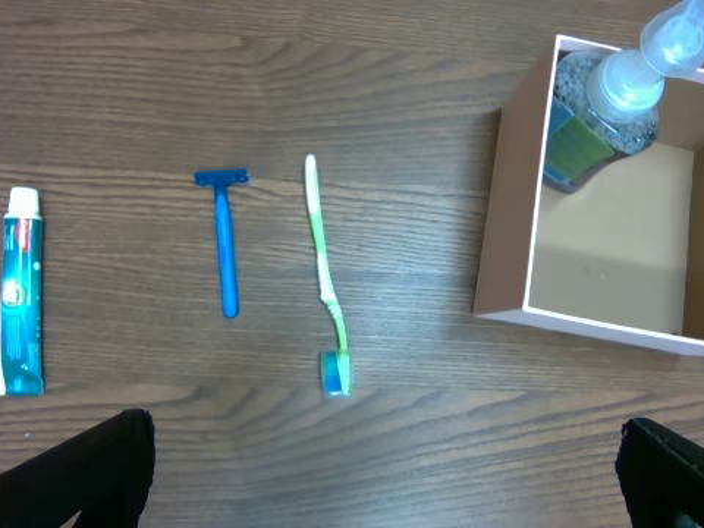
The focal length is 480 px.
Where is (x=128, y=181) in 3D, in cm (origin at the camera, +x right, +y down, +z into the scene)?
(-17.2, -6.4, 38.2)

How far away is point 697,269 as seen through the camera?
0.39 m

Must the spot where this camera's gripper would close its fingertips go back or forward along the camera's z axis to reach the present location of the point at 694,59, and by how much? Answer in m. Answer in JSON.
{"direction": "forward", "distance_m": 0.146}

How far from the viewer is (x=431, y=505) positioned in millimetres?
354

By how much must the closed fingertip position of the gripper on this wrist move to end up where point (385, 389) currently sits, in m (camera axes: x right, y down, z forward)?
(0.019, 0.063, 0.271)

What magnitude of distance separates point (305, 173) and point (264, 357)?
14.7 cm

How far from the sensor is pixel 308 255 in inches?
14.94

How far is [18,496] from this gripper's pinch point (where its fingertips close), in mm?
58

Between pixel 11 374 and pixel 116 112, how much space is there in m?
0.21

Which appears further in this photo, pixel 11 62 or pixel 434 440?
pixel 11 62

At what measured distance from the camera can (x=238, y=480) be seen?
1.155 feet

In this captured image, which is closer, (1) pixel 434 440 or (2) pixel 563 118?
(2) pixel 563 118

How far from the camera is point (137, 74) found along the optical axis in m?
0.40

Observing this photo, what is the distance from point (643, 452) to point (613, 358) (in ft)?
1.11

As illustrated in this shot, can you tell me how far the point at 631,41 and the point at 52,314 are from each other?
54.3cm

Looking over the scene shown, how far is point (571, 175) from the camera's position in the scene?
359mm

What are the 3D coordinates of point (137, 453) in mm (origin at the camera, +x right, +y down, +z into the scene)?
(-40, 36, 92)

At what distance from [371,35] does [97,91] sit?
0.748 ft

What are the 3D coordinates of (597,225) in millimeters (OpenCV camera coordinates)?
(212, -33, 394)

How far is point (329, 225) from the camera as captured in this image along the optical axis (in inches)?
15.12

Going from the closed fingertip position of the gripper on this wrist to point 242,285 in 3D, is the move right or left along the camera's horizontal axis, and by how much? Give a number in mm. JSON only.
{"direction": "left", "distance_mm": 90}

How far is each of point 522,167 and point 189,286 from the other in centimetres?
26.1

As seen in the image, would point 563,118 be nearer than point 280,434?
Yes

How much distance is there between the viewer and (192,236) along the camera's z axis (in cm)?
37.8

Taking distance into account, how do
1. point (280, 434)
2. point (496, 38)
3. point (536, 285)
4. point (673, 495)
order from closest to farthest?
1. point (673, 495)
2. point (280, 434)
3. point (536, 285)
4. point (496, 38)

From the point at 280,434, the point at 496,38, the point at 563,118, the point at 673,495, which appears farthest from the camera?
the point at 496,38

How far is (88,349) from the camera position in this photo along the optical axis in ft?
1.19
